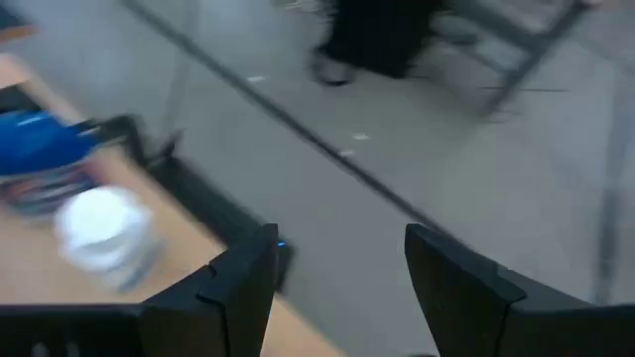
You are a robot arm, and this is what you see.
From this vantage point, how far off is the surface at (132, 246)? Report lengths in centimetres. That's 22.0 centimetres.
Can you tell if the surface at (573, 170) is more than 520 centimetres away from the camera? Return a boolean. False
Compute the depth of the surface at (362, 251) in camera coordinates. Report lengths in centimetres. Close to 138.9 centimetres.
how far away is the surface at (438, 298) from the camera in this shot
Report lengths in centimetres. 8.5 centimetres, roughly.
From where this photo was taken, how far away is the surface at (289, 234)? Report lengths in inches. Depth: 53.3 inches.
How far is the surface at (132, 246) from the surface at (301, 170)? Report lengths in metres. It comes to 1.348 metres.
